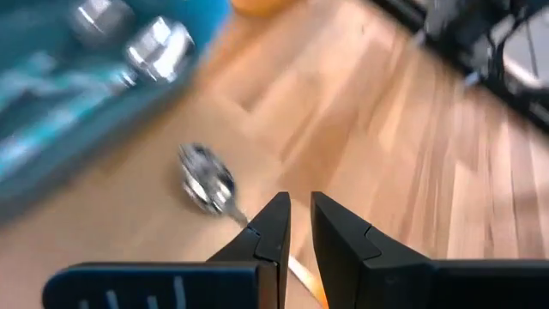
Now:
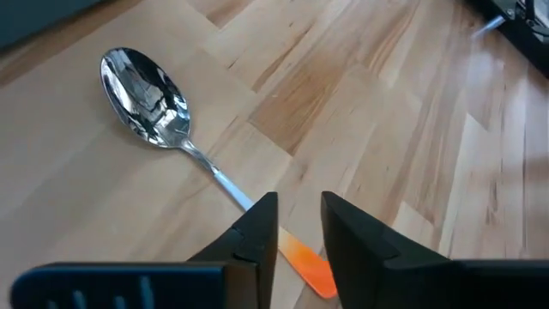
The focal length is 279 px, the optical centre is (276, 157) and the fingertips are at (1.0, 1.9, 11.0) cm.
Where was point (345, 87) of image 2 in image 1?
[351, 150]
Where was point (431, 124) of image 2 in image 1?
[426, 173]
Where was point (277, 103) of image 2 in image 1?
[299, 169]
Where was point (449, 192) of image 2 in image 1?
[448, 232]
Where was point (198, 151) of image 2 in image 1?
[241, 213]
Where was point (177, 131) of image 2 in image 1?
[227, 201]
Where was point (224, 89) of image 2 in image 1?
[257, 162]
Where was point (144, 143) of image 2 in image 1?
[203, 212]
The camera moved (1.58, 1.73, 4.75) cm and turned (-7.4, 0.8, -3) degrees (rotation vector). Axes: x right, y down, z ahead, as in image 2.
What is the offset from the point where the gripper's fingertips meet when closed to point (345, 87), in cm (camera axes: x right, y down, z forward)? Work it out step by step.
In image 1: (351, 150)
Lens distortion: small
With the camera's turn undone = (351, 150) rotated by (7.4, -0.8, 3) degrees = (349, 118)
Disparity in y = 118 - 87 = 31 px
Pixels from centre = 118 - 157 = -39 px
Depth = (focal length × move down - pixels from centre × move ahead) / disparity = (279 × 1.73 - (-39) × 4.75) / 31 = (482.67 - (-185.25)) / 31 = 667.92 / 31 = 21.5 cm
Right of the camera = (x - centre x) × depth / focal length = (345 - 276) × 21.5 / 279 = 5.3 cm
Down from the camera = (y - centre y) × depth / focal length = (87 - 157) × 21.5 / 279 = -5.4 cm
Offset = (right, down, depth) - fingertips = (5.3, -5.4, 21.5) - (1.0, 1.9, 11.0) = (4.3, -7.3, 10.5) cm
If I closed now, would that point be between the fingertips? no
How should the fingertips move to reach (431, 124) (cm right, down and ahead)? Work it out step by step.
In image 1: (426, 173)
Lens distortion: small
With the camera's turn undone = (426, 173) rotated by (7.4, -0.8, 3) degrees = (421, 145)
Disparity in y = 145 - 124 = 21 px
Pixels from centre = 145 - 157 = -12 px
Depth = (focal length × move down - pixels from centre × move ahead) / disparity = (279 × 1.73 - (-12) × 4.75) / 21 = (482.67 - (-57)) / 21 = 539.67 / 21 = 25.7 cm
Right of the camera = (x - centre x) × depth / focal length = (431 - 276) × 25.7 / 279 = 14.3 cm
Down from the camera = (y - centre y) × depth / focal length = (124 - 157) × 25.7 / 279 = -3.0 cm
Offset = (right, down, depth) - fingertips = (14.3, -3.0, 25.7) - (1.0, 1.9, 11.0) = (13.3, -4.9, 14.7) cm
If I closed now, would that point be between the fingertips? no
